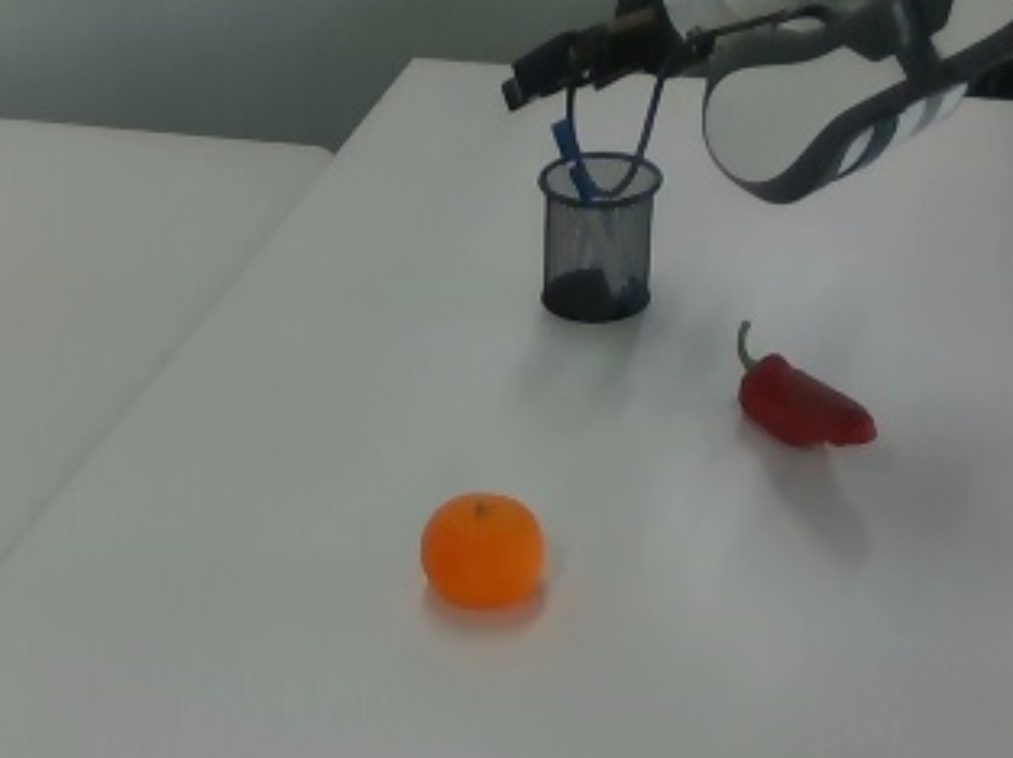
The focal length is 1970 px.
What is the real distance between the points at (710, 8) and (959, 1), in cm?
22.8
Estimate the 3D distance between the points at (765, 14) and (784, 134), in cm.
13.3
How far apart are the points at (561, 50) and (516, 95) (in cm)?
7.9
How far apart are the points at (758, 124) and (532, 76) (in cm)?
26.1
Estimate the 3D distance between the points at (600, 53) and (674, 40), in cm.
6.5
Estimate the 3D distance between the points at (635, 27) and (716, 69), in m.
0.14
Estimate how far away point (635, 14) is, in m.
1.30
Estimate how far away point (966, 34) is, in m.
1.04
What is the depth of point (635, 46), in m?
1.31
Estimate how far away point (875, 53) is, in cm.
107.9
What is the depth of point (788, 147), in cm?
113.6
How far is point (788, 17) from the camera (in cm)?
122.4
